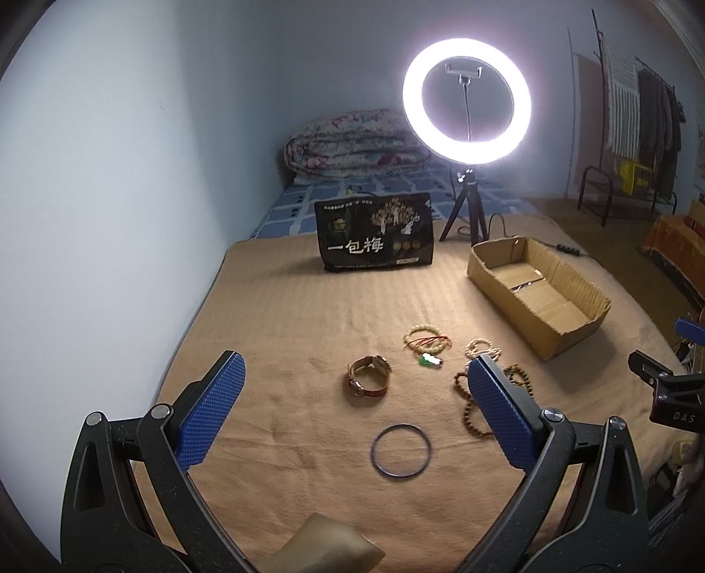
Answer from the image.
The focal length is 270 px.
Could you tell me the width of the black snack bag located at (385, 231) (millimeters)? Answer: ~149mm
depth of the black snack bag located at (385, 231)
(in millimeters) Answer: ~548mm
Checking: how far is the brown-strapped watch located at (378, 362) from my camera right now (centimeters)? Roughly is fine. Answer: ~36cm
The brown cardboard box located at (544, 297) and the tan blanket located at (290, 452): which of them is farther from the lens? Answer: the brown cardboard box
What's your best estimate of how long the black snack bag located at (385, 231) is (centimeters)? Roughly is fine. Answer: ~24cm
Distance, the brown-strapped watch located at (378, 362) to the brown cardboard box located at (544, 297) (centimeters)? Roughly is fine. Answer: ~35cm
